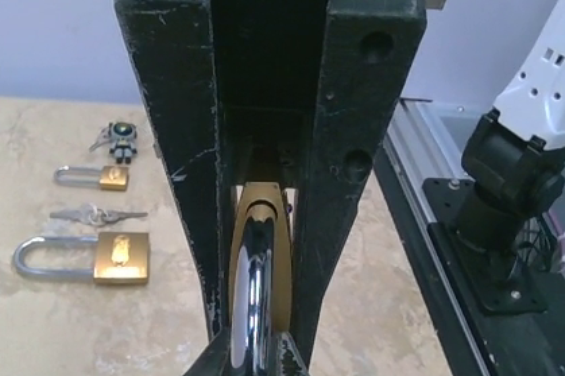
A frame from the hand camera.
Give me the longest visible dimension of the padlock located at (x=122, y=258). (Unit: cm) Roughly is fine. 12 cm.
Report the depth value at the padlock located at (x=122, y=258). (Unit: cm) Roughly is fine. 46 cm.
